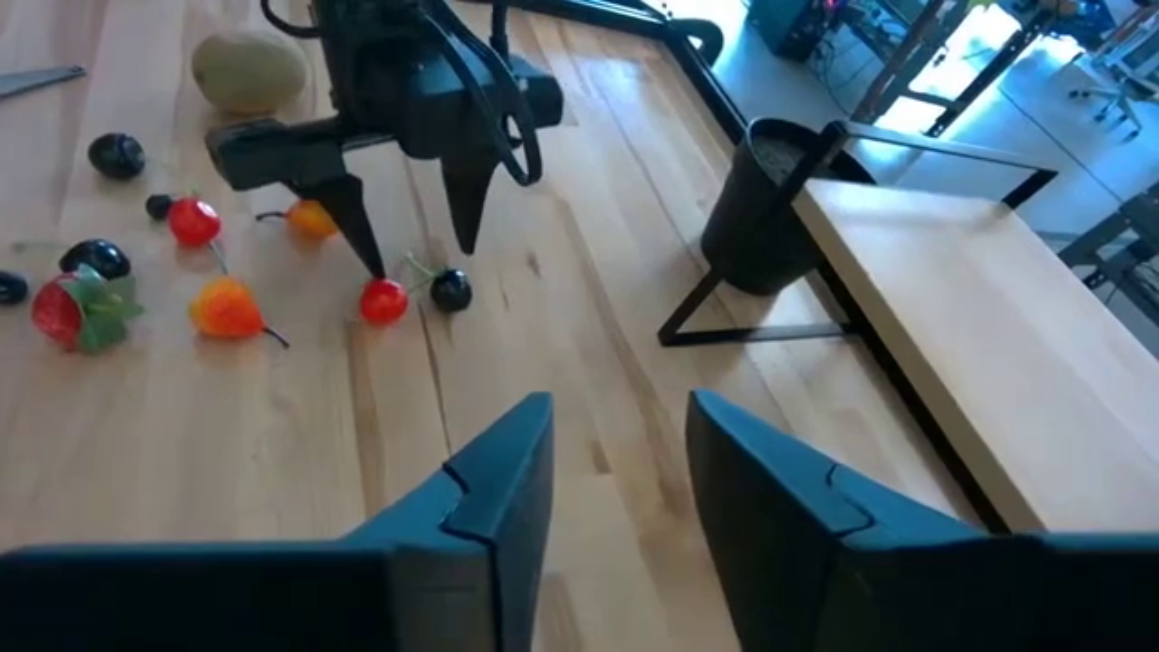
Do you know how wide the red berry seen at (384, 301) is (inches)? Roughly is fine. Something like 1 inch.
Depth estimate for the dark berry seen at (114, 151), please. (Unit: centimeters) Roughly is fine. Depth: 32 centimeters.
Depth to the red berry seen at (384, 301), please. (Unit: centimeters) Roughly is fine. About 32 centimeters from the camera.
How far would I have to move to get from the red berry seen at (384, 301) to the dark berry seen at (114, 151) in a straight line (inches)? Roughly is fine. Roughly 7 inches in a straight line.
